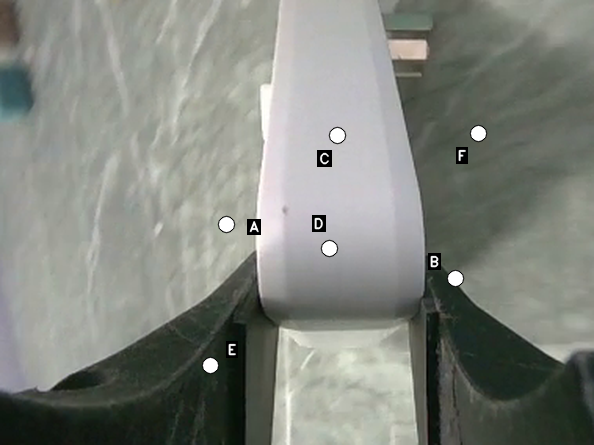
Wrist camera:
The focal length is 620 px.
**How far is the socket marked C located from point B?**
108 mm

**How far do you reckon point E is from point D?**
31 mm

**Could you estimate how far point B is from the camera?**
215 mm

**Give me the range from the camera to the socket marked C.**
125 mm

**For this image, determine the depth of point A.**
340 mm

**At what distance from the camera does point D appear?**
109 mm

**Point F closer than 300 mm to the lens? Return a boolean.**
true

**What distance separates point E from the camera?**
90 mm

